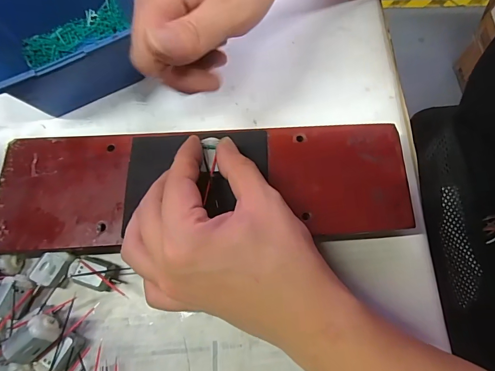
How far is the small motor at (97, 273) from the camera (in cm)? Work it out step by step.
Edges: (70, 264), (126, 283)
Physical span ≈ 4.1 cm
Span in the image = √((126 - 70)² + (283 - 264)²) = 59 px
Focal length ≈ 340 px
Distance = focal length × physical span / span in the image = 340 × 4.1 / 59 = 23.6 cm
